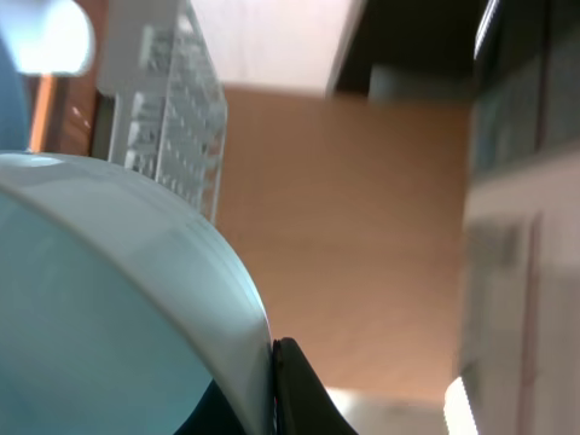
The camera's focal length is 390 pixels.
Prompt: Could you tell me how far apart pixel (58, 311) and pixel (86, 322) really are (cm)? A rough figure will do. Just the number.
Response: 1

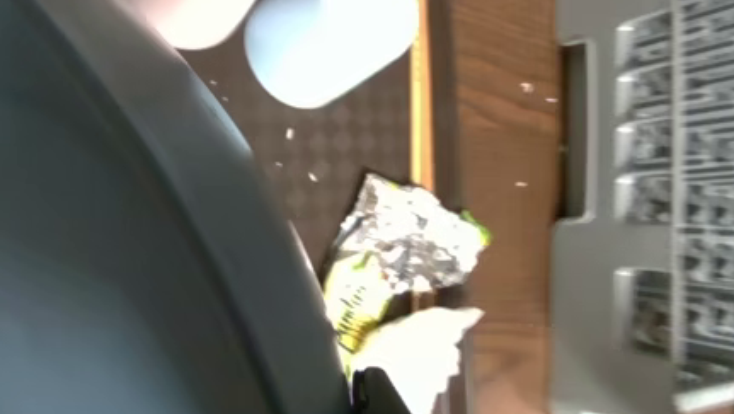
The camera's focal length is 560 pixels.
Prompt: Could you tell me how far apart pixel (365, 256) and pixel (608, 266) really are (cm)? A rough figure will do. Just the number.
Response: 20

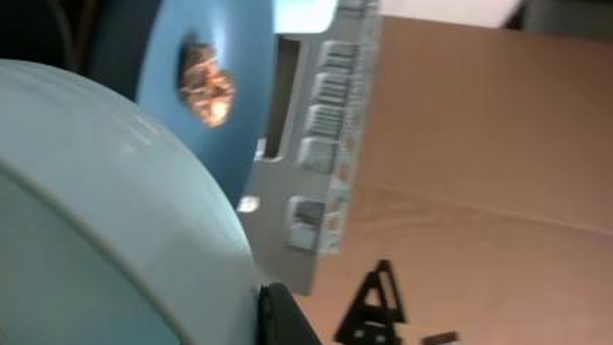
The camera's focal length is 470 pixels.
Prompt: Could you tell me how far apart pixel (261, 176) and pixel (513, 22) really are (cm)? A rough figure will do. Just the number.
Response: 82

